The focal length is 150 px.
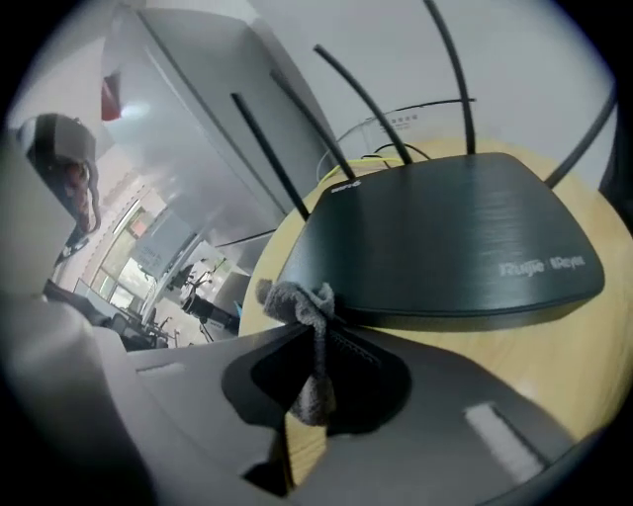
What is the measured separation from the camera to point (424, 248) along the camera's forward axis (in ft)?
0.264

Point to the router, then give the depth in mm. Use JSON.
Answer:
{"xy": [446, 247], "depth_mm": 73}

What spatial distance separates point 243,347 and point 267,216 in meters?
0.329

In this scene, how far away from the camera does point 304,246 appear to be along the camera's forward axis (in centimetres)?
14.1

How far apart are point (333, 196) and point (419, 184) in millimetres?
98

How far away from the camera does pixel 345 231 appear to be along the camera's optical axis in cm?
12.6

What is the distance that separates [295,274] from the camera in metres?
0.122

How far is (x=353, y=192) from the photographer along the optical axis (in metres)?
0.163

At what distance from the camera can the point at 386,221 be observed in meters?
0.110

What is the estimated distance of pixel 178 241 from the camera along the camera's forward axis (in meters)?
0.740

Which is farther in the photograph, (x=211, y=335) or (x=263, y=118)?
(x=211, y=335)

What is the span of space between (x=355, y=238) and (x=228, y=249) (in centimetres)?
64.2

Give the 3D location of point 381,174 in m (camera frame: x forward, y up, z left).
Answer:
(0.159, 0.091, -0.076)

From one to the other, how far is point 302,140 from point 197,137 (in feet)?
1.393

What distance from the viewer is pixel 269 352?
0.066m

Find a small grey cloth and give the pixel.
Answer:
(303,306)

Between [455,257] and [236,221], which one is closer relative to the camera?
[455,257]

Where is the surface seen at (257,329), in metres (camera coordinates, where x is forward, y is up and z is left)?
(0.160, -0.096, 0.072)

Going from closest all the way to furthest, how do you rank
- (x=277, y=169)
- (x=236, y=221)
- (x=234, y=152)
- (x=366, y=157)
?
(x=277, y=169) < (x=234, y=152) < (x=366, y=157) < (x=236, y=221)
